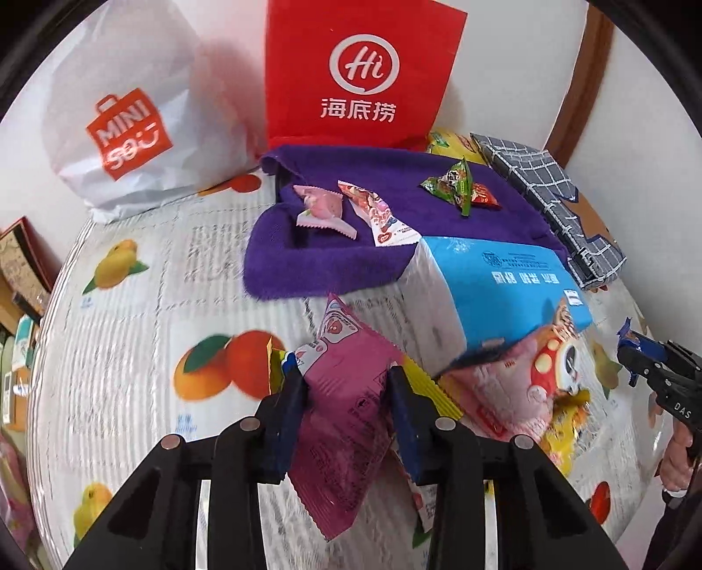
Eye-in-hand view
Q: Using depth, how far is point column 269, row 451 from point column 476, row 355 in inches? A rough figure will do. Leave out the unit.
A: 5
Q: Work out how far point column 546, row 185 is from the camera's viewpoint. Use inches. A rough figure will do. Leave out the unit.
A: 15
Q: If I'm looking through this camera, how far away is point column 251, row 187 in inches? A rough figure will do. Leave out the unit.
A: 11
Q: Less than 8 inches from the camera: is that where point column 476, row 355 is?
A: yes
